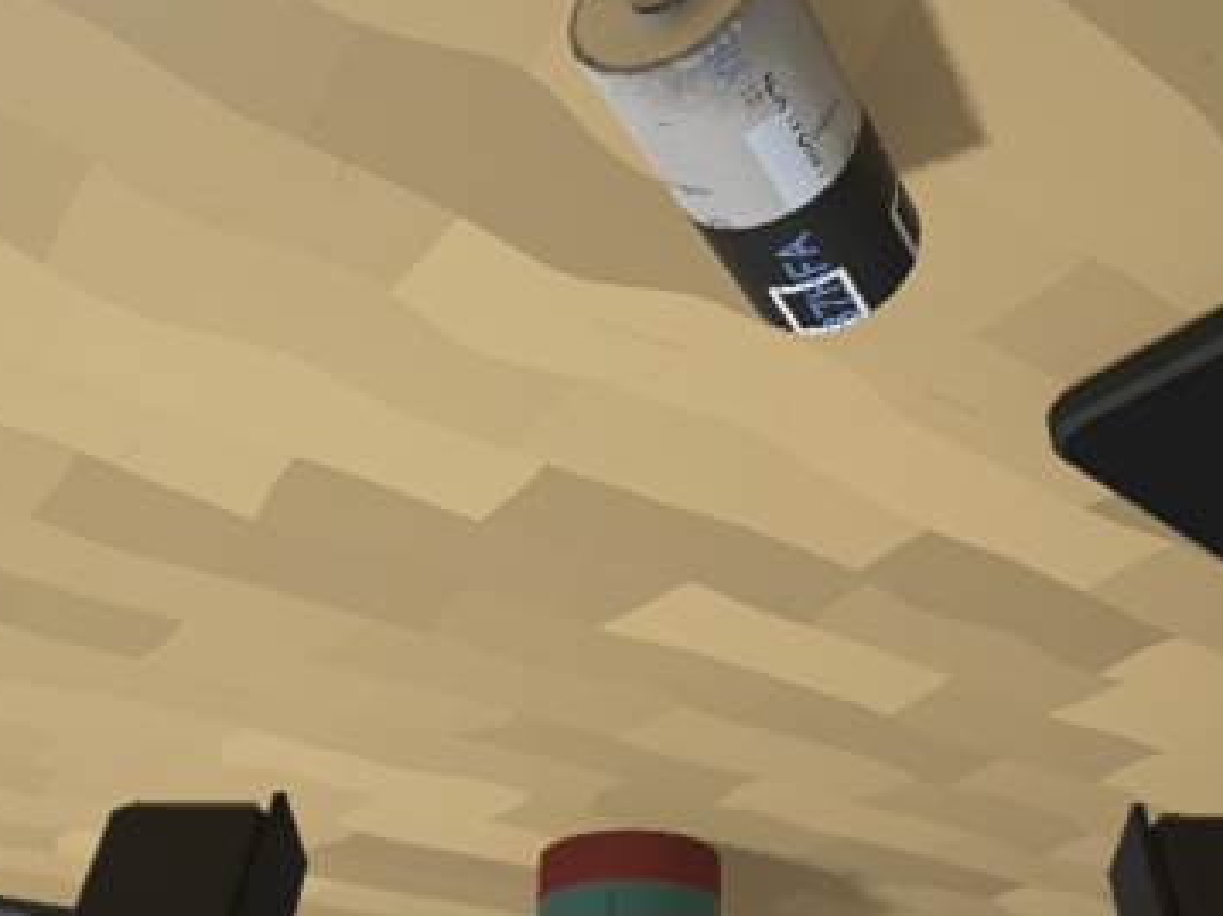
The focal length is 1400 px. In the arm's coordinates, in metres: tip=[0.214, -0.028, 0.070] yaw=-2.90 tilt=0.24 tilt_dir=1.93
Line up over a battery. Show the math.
Battery: pixel (749, 114)
Where the gripper would land: (698, 185)
Error right in the image ≈ 0.006 m
Error up in the image ≈ 0.012 m
Image right, in the arm's axes = (cos(yaw), sin(yaw)) = (cos(-2.90), sin(-2.90)) = (-0.971, -0.239)
Image up, in the arm's axes = (-sin(yaw), cos(yaw)) = (0.239, -0.971)
Move = error right × image right + error up × image up = 0.006 × (-0.971, -0.239) + 0.012 × (0.239, -0.971) = (-0.003, -0.013) m
Target = tip + move = (0.214, -0.028) + (-0.003, -0.013) = (0.211, -0.041) m
Distance to move = √((-0.003)² + (-0.013)²) = 0.013 m
Lined up before moving (within 0.02 m)? 0.013 < 0.02, so yes
